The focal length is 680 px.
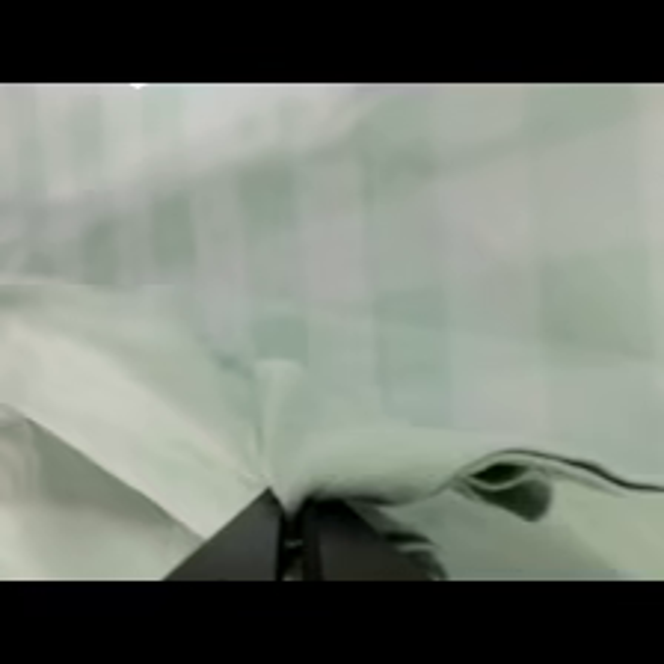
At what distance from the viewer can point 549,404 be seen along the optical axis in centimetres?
26.4

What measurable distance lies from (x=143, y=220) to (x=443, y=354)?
0.745ft

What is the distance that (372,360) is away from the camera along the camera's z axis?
12.55 inches

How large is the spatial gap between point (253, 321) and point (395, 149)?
0.117 m

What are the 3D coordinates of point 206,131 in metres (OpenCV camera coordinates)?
(-0.047, -0.135, 0.386)

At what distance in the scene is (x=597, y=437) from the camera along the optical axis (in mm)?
252

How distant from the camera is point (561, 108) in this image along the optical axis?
0.257 m

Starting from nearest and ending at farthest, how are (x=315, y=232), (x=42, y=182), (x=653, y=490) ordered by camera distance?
(x=653, y=490) < (x=315, y=232) < (x=42, y=182)

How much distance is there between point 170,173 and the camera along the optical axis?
409mm

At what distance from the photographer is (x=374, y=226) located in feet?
1.030

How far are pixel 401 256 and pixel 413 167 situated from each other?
39 mm

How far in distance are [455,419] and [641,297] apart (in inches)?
3.43

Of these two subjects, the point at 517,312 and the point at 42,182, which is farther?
the point at 42,182

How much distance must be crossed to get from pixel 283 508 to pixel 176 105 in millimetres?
303

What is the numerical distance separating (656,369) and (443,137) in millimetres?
127

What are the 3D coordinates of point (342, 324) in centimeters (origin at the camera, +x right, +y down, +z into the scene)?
(2.6, -2.2, 33.0)

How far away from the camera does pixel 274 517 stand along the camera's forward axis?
0.166 meters

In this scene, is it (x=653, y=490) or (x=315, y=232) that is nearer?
(x=653, y=490)

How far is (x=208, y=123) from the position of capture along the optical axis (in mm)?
384

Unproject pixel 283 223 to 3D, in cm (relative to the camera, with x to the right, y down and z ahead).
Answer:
(-0.3, -7.5, 35.2)

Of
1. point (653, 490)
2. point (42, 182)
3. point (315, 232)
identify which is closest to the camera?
point (653, 490)

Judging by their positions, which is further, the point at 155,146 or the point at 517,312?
the point at 155,146

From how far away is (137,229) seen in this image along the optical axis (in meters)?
0.436
